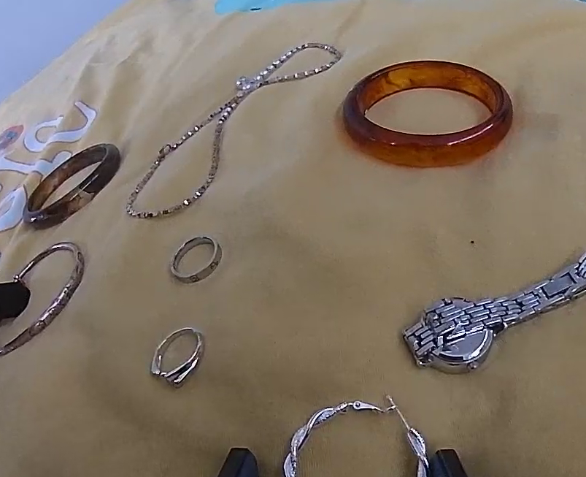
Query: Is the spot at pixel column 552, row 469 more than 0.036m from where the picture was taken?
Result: Yes.
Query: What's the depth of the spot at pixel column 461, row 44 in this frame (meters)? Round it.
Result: Looks like 0.23m.
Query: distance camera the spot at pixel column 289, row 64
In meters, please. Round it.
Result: It's about 0.27m away.
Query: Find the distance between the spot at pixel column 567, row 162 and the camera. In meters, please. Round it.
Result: 0.15m or so.
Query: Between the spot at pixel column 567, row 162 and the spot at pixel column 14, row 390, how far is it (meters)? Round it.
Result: About 0.24m, straight-line.
